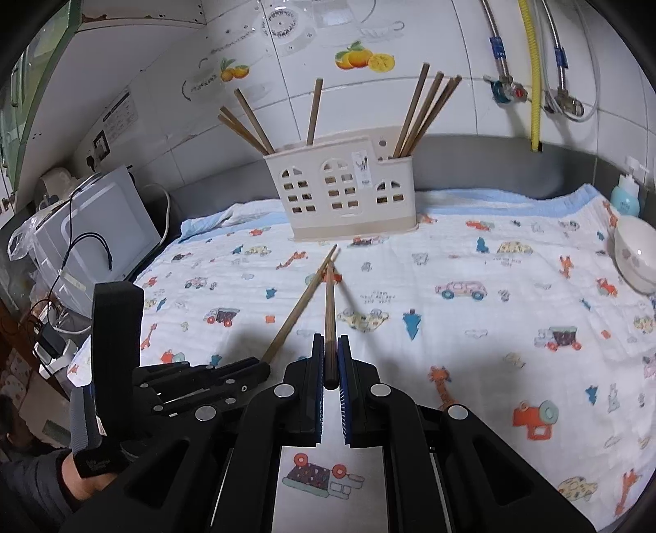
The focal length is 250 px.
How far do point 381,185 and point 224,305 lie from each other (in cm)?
25.5

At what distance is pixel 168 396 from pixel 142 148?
2.165ft

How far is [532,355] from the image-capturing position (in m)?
0.16

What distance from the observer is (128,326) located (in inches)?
3.62

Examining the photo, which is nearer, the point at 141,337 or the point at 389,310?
the point at 389,310

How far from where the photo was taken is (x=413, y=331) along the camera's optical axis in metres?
0.22

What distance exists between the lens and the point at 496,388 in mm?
151

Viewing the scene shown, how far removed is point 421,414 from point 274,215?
1.495 feet

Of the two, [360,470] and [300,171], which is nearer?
[360,470]

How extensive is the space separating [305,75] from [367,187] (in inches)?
10.19

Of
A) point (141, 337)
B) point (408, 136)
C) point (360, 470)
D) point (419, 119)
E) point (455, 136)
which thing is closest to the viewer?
point (360, 470)

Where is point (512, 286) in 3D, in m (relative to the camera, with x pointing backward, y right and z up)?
(-0.220, 0.200, -0.008)

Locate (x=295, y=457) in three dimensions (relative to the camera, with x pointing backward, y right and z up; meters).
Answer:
(-0.152, -0.023, -0.132)

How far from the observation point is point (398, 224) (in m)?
0.34

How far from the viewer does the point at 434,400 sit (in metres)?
0.16

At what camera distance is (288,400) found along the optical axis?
7.5cm

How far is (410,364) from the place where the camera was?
0.19 metres

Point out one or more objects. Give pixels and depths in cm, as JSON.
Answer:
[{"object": "cream utensil holder", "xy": [342, 197], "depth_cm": 32.4}]
